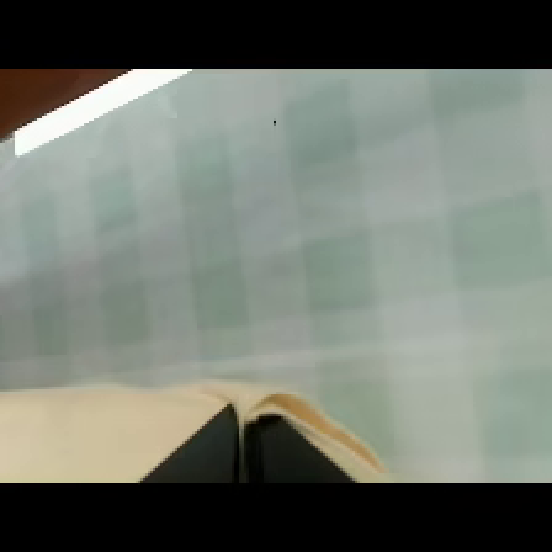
<question>Along the viewing direction, how far away is the spot at x=543, y=257?</question>
<answer>24.9 cm</answer>
<question>From the viewpoint of this shot, is the spot at x=319, y=89 under 10 cm away?</question>
<answer>No</answer>
<question>Guess how far the spot at x=287, y=395 is from the lens.</question>
<answer>32.1 cm</answer>
<question>distance from camera to the spot at x=494, y=193?</question>
<answer>26.0 cm</answer>
<question>Find the depth of the spot at x=80, y=373.</question>
<answer>41.3 cm</answer>
<question>How far does the spot at x=301, y=282 lie from the point of view of this shot?</question>
<answer>31.4 cm</answer>
